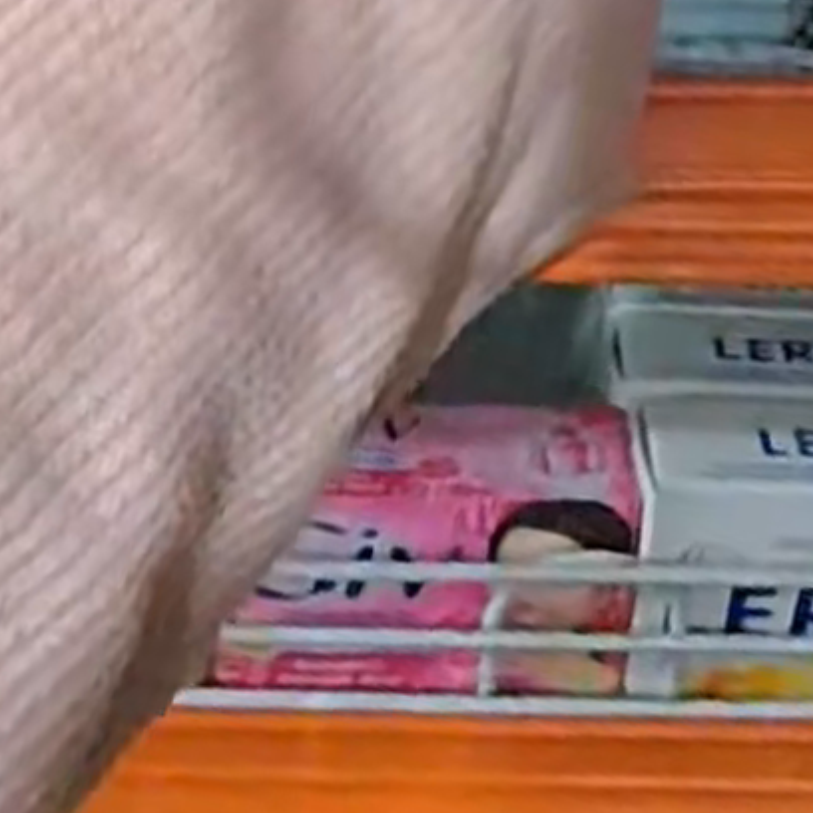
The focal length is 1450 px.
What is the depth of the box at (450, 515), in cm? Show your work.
Edge pixels: (236, 617), (632, 617)
Physical span: about 8.9 cm
Span in pixels = 632 - 236 = 396 px
Depth = focal length * physical span / span in pixels = 1450 * 8.9 / 396 = 32.6 cm
